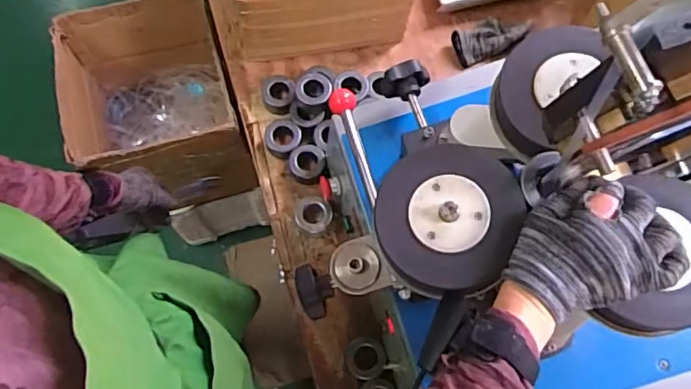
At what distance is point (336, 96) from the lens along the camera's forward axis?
0.63 m

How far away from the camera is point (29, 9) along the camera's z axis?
1758 mm

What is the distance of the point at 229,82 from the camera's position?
3.298 ft

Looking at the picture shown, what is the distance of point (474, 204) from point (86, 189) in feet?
1.43

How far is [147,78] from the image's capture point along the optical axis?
3.979 ft

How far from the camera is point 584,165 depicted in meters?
0.46

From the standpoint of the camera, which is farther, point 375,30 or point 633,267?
point 375,30

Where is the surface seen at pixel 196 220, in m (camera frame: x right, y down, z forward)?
(-0.366, 0.064, 1.332)

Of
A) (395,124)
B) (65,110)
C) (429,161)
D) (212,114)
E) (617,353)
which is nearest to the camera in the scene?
(429,161)

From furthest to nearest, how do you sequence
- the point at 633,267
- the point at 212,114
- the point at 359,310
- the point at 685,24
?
1. the point at 212,114
2. the point at 359,310
3. the point at 633,267
4. the point at 685,24

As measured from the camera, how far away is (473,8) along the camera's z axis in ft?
3.47

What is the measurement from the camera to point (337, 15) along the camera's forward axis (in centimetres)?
89.4

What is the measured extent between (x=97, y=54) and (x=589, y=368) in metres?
1.05

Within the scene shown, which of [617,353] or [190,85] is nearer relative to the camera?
[617,353]

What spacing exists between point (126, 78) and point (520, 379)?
1.08 meters

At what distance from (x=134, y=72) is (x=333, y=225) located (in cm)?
61.8

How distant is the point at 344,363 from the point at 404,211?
16.40 inches

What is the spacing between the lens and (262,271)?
1472mm

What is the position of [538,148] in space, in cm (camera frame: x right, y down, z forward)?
(17.8, -4.2, 49.8)

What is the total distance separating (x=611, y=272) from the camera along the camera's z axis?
1.359ft

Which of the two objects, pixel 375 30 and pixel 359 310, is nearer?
pixel 359 310

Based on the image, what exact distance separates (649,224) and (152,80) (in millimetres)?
1080

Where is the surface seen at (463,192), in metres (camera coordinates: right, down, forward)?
(0.105, -0.002, 0.484)
